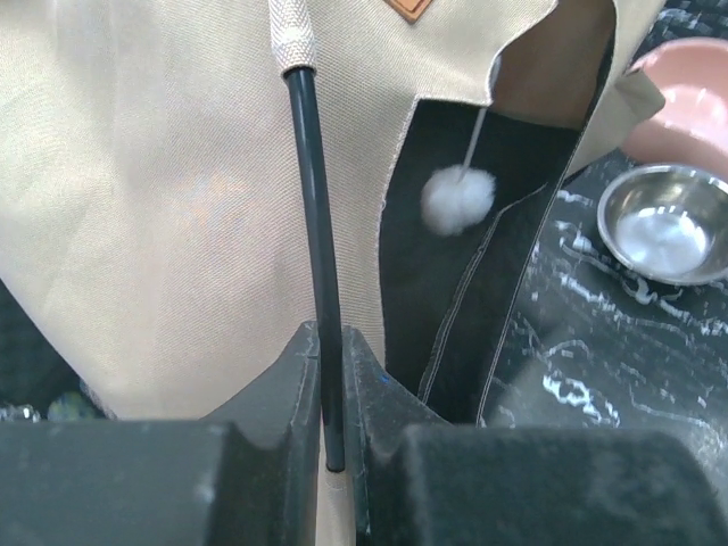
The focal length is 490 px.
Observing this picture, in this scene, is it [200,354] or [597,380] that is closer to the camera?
[200,354]

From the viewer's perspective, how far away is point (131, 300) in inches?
6.77

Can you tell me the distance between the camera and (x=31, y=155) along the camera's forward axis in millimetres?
175

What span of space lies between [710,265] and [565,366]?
0.172 metres

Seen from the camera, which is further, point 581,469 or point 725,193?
point 725,193

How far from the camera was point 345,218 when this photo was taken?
14.7cm

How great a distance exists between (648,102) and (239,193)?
0.301m

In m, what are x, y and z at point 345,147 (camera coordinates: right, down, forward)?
(-0.006, -0.036, 0.142)

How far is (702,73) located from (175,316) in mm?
660

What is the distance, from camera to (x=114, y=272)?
0.173m

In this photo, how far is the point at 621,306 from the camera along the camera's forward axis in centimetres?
49.3

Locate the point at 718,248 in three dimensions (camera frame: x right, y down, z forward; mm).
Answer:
(346, -24, 497)

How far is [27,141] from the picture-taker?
17.6 cm

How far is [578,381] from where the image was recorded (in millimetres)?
466

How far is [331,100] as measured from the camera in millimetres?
138

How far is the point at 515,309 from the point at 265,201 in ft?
1.330

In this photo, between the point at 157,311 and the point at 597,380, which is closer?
the point at 157,311
